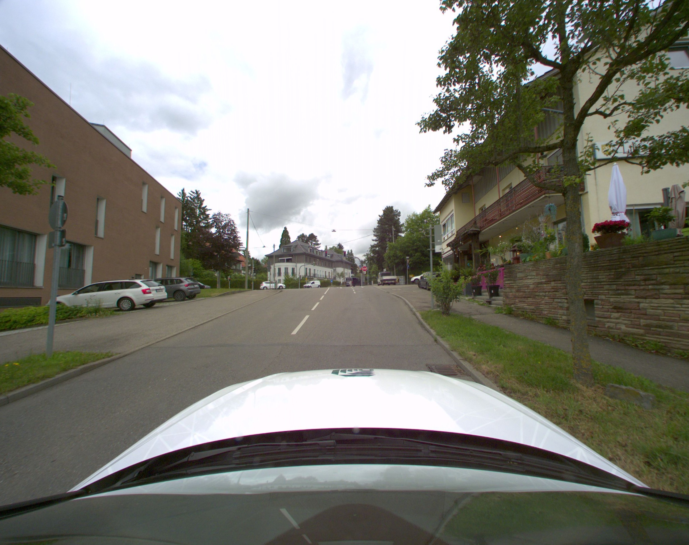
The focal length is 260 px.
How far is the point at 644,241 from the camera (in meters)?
5.05

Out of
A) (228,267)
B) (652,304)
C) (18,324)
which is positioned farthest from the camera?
(228,267)

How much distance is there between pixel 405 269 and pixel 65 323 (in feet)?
122

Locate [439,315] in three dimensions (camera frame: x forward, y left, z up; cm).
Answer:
(788, -276, -133)

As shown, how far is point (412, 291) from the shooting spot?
2019cm

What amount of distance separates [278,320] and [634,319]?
910cm

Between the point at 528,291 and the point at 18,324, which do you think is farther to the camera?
the point at 18,324

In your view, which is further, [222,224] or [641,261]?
[222,224]

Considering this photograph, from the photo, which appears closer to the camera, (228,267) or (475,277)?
(475,277)

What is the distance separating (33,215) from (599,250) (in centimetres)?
2167

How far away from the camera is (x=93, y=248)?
52.2 feet

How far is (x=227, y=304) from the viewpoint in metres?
14.9

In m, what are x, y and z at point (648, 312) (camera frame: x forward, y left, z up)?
(4.94, -5.73, -0.79)

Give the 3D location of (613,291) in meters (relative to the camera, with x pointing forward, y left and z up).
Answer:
(5.58, -5.73, -0.44)

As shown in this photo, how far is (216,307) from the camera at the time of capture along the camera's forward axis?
13372 millimetres

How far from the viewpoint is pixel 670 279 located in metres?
4.62

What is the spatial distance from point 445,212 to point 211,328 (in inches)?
807

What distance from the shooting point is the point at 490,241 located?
17.3 metres

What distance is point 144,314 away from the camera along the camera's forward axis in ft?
35.5

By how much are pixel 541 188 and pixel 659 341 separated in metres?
4.11

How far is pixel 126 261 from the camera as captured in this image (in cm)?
1917

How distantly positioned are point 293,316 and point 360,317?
2600 mm

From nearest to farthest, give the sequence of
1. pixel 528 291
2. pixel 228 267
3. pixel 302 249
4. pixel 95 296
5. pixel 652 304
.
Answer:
pixel 652 304 → pixel 528 291 → pixel 95 296 → pixel 228 267 → pixel 302 249
